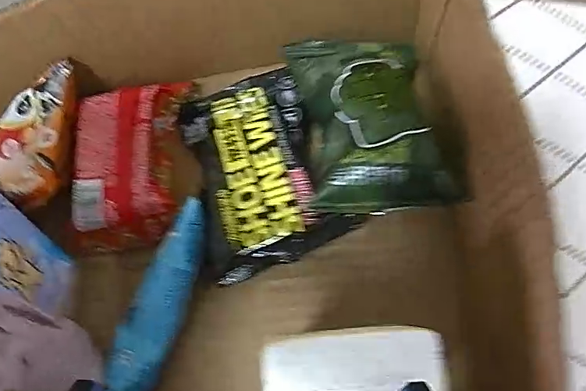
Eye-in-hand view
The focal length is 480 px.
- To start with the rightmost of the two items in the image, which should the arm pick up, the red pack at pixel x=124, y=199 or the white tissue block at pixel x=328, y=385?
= the white tissue block
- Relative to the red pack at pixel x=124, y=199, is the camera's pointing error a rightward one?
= yes
